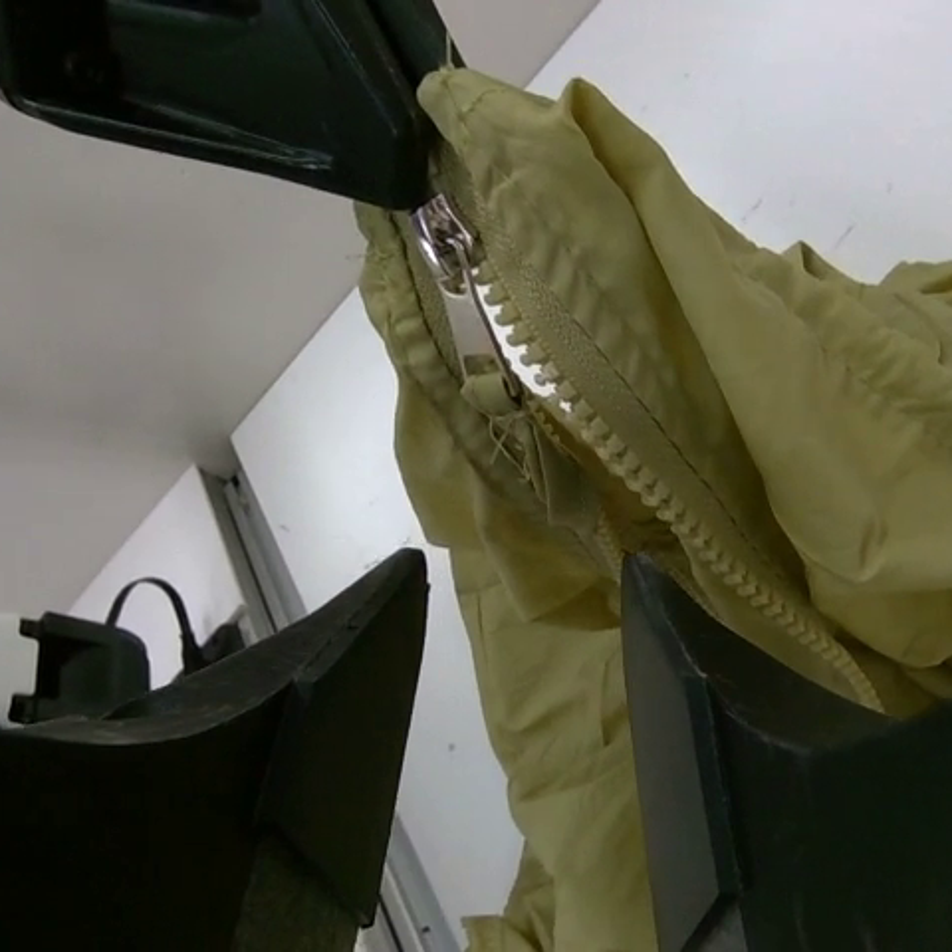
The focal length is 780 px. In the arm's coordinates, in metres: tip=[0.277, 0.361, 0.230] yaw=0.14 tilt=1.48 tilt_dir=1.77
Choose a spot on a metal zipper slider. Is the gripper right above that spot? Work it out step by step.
Metal zipper slider: pixel (449, 258)
Going straight down, the gripper lands at: (846, 776)
Error right in the picture ≈ 0.025 m (as if seen from straight overhead; perspective puts the point's pixel left of the landing spot)
Error up in the picture ≈ 0.022 m
Picture right, in the arm's axes = (cos(yaw), sin(yaw)) = (cos(0.14), sin(0.14)) = (0.990, 0.140)
Picture up, in the arm's axes = (-sin(yaw), cos(yaw)) = (-0.140, 0.990)
Move = error right × picture right + error up × picture up = 0.025 × (0.990, 0.140) + 0.022 × (-0.140, 0.990) = (0.022, 0.025) m
Goal = tip + move = (0.277, 0.361) + (0.022, 0.025) = (0.299, 0.386) m
Length of the move = √(0.022² + 0.025²) = 0.033 m
Lined up (within 0.02 m)? 0.033 ≥ 0.02, so no
